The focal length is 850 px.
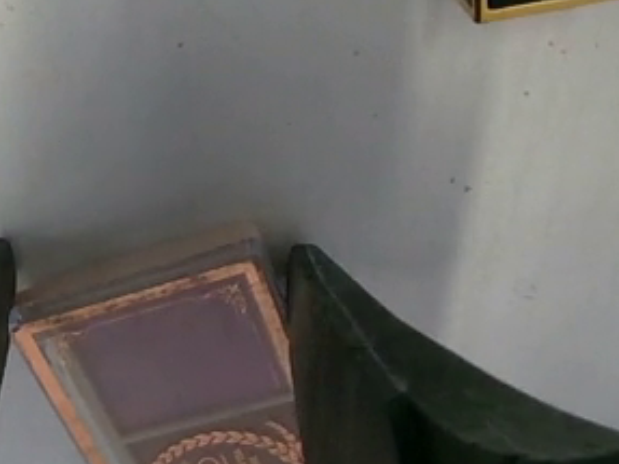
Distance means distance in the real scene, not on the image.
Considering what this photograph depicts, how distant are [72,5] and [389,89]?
0.167 ft

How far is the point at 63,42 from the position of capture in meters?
0.124

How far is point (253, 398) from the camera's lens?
0.531 ft

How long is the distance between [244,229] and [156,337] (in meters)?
0.026

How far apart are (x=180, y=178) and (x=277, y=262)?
0.024 meters

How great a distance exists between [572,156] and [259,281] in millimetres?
56

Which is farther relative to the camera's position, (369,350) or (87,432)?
(87,432)

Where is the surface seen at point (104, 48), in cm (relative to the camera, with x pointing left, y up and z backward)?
(3.2, 2.8, -12.6)

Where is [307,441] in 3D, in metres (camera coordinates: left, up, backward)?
(0.001, -0.031, -0.133)

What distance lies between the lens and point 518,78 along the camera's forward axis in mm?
136

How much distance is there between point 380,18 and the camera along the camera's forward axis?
0.421ft

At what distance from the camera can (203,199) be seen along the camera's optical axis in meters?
0.143

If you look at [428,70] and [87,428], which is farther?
[87,428]

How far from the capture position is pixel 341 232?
150 millimetres

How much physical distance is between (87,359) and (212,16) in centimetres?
6.8

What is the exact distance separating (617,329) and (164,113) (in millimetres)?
94

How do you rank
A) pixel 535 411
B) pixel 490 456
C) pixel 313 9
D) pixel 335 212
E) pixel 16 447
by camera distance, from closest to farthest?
pixel 490 456 < pixel 535 411 < pixel 313 9 < pixel 335 212 < pixel 16 447

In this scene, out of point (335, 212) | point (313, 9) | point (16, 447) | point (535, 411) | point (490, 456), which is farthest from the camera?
point (16, 447)

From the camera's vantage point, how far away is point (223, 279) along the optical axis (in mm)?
148

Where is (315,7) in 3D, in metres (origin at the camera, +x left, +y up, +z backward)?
(-0.001, 0.034, -0.126)

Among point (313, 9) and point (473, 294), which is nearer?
point (313, 9)

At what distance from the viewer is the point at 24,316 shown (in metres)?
0.148

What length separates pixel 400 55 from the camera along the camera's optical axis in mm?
132
